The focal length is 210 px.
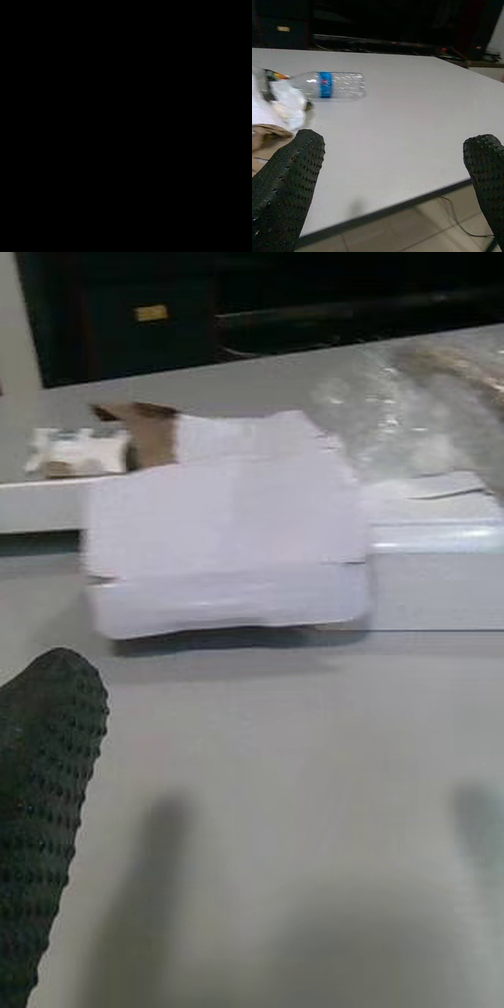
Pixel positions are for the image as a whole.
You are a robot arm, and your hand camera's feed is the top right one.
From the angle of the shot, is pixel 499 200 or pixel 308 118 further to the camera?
pixel 308 118

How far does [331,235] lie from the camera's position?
18.9cm

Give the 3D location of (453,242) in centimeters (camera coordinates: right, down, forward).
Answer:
(34.3, 52.6, 96.4)

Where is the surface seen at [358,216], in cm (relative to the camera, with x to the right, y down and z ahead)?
(-1.8, 8.5, 20.1)

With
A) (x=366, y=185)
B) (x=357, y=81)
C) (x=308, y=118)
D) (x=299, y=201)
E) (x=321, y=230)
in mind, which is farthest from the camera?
(x=357, y=81)

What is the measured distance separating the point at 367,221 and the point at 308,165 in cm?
14.3

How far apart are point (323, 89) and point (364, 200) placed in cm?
24.7

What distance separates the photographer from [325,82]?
39.6cm

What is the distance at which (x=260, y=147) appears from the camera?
25.4cm

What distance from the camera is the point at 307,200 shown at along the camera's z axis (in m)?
0.082

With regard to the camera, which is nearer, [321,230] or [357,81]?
[321,230]

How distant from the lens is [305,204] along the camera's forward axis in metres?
0.081

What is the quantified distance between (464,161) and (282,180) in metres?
0.082

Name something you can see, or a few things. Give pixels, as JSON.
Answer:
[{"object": "clear plastic bottle", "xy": [331, 85]}]

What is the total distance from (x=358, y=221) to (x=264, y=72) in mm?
276

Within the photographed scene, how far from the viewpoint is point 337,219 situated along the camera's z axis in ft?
0.641

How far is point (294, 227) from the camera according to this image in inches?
2.82

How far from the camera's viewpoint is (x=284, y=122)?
27.9 centimetres
